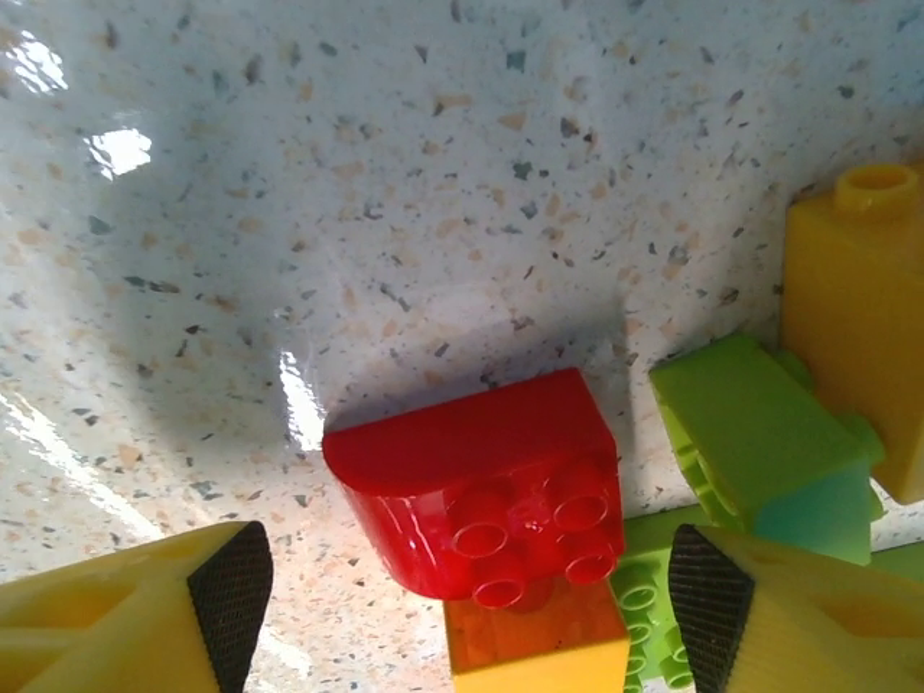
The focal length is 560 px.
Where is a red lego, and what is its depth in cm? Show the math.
Position in the image: (482, 494)
Endpoints: (367, 533), (615, 466)
Span in pixels = sqrt((615 - 367)**2 + (533 - 466)**2) = 257 px
Real span ~ 4.3 cm
Depth = focal length * real span / span in pixels = 560 * 4.3 / 257 = 9.4 cm
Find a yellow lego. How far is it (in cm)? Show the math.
Position in the image: (566, 646)
Endpoints: (448, 635), (627, 635)
Span in pixels = 627 - 448 = 179 px
Real span ~ 3.2 cm
Depth = focal length * real span / span in pixels = 560 * 3.2 / 179 = 10.0 cm
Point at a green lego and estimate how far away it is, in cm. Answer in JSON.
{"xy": [774, 468], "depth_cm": 8.5}
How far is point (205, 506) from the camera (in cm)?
10.6
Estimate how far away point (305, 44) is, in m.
0.07
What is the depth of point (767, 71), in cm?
7.5
